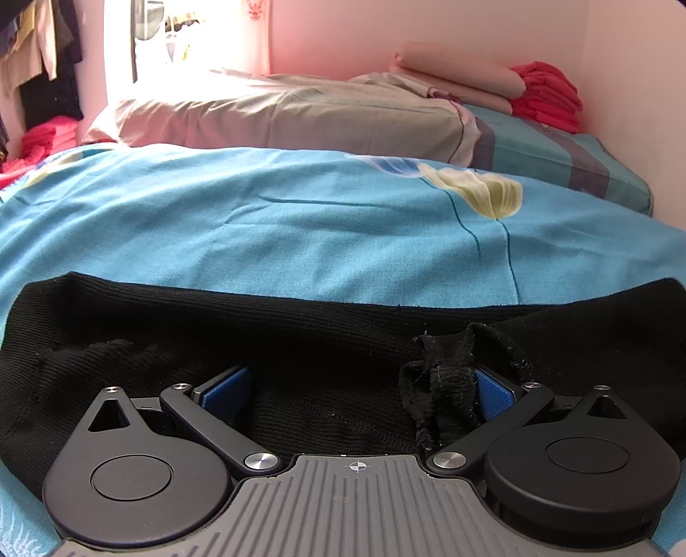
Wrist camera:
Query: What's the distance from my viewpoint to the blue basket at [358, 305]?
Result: blue basket not visible
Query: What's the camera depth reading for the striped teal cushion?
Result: 660 millimeters
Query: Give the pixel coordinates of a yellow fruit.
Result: not in frame
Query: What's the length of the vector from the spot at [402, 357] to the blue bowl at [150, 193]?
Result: not in view
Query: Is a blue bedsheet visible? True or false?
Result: true
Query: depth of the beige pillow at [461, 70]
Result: 834 millimeters
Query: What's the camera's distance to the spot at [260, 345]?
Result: 143 millimeters
